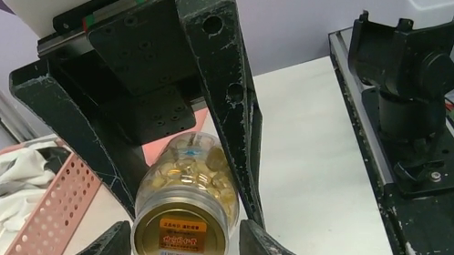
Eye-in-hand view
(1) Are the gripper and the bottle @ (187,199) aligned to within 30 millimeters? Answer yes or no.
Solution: yes
